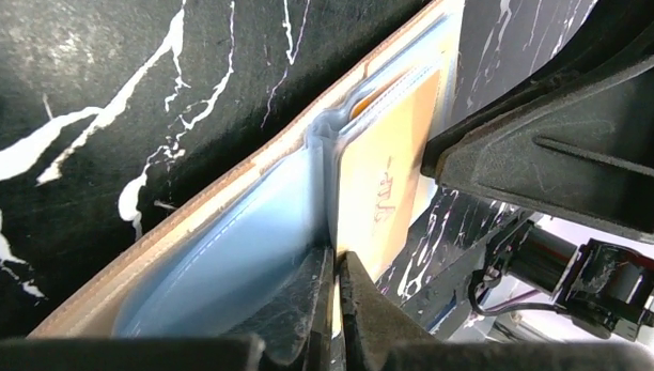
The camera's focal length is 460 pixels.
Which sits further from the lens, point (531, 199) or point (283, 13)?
point (531, 199)
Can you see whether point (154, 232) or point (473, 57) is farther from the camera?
point (473, 57)
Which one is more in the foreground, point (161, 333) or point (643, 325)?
point (161, 333)
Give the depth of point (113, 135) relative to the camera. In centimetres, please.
8.2
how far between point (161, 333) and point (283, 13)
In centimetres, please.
7.6
